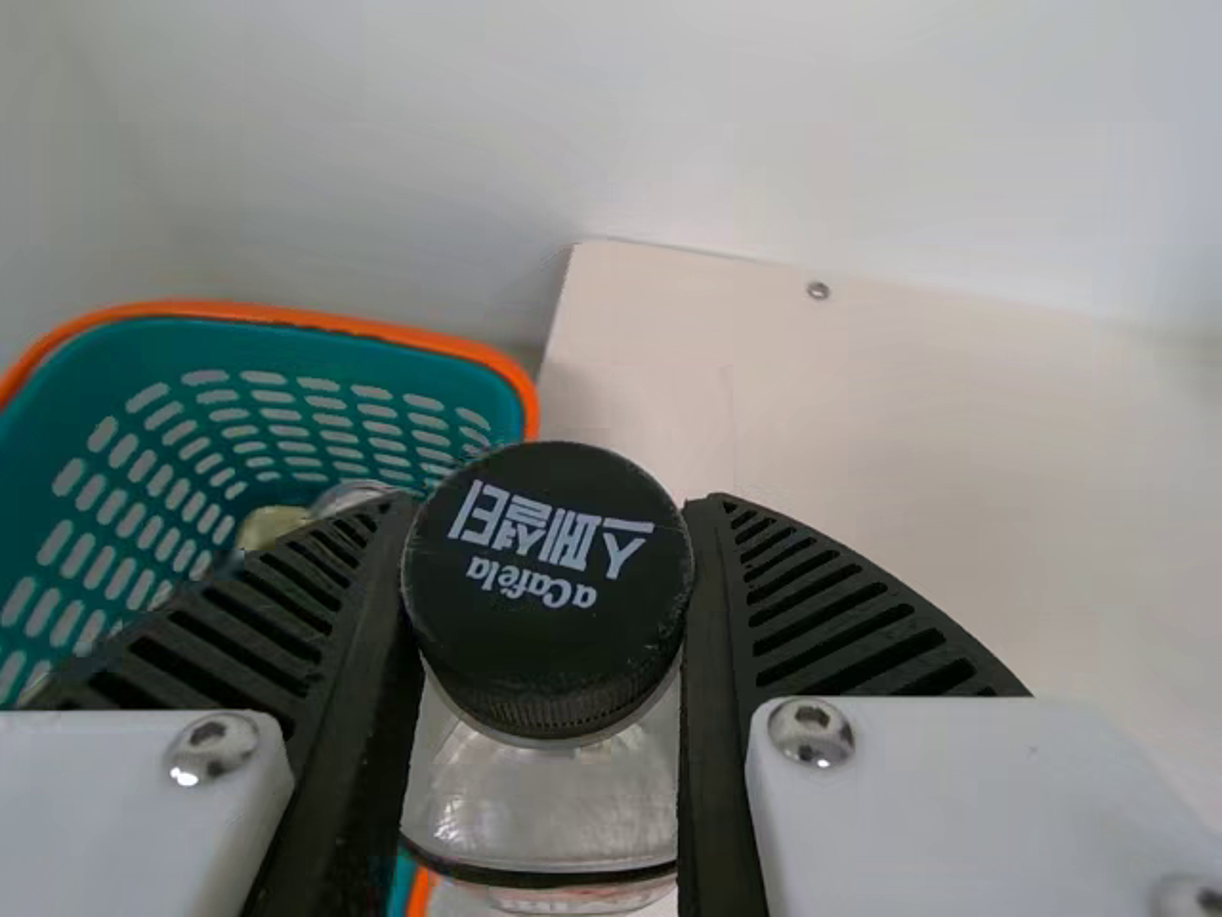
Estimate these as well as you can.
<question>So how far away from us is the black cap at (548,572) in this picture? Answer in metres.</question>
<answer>0.099 m</answer>
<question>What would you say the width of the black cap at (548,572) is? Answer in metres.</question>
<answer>0.037 m</answer>
